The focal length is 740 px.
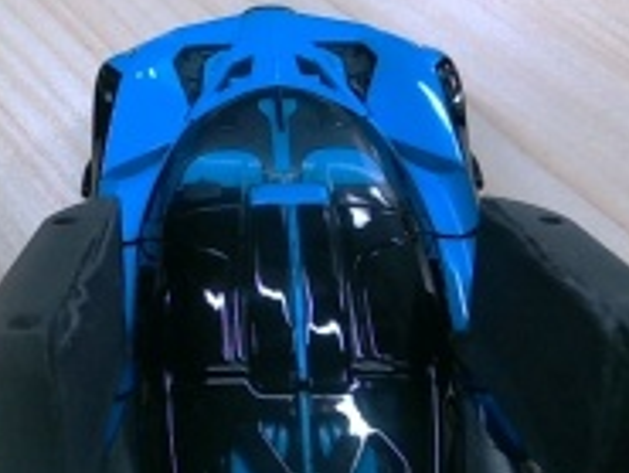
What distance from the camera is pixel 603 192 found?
15.3 cm

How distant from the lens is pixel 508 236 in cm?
8.5

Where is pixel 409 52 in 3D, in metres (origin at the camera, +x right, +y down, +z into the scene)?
(0.017, -0.033, 0.134)

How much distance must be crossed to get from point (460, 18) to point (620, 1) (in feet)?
0.128

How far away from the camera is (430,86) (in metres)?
0.125

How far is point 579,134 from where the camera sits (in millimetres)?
161

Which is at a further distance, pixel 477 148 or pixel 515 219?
pixel 477 148

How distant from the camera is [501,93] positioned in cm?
16.6

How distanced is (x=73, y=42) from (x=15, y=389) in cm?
12.6

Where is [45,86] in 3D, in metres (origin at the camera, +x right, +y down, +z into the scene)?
(-0.061, -0.034, 0.161)

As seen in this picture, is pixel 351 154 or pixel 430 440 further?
pixel 351 154

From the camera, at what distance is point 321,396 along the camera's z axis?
92 mm

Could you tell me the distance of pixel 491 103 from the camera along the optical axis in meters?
0.164

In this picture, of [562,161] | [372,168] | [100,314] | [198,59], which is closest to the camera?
[100,314]

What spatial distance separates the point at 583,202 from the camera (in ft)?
0.497

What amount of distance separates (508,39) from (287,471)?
123 millimetres

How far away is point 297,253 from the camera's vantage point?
3.64 inches

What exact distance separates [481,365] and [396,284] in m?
0.014

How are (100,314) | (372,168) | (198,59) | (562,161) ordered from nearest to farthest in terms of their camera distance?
(100,314), (372,168), (198,59), (562,161)

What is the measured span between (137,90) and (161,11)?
0.208 ft

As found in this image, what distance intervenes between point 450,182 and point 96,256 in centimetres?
5.2

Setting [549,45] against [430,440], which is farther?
[549,45]

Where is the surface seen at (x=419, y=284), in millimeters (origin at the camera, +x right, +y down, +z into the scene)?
(12, 6, 91)
